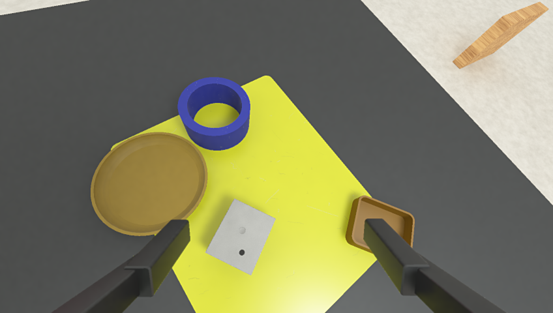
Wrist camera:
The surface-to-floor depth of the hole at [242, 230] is 3 millimetres.
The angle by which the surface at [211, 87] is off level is 88°.
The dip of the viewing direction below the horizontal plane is 65°.
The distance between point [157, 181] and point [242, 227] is 138 millimetres.
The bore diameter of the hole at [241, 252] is 7 millimetres.
